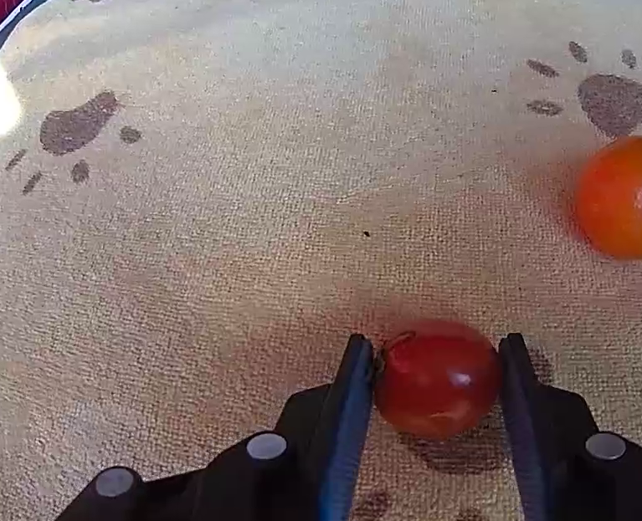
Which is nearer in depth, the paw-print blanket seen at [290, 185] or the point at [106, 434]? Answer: The point at [106, 434]
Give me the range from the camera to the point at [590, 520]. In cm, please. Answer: ~6.1 centimeters
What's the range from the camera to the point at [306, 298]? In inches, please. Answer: ~5.9 inches
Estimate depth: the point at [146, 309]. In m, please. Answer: ~0.154 meters
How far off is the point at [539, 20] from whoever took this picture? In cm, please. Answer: ~21.4 centimeters
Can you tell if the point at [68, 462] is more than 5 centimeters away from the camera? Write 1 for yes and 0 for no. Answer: 1
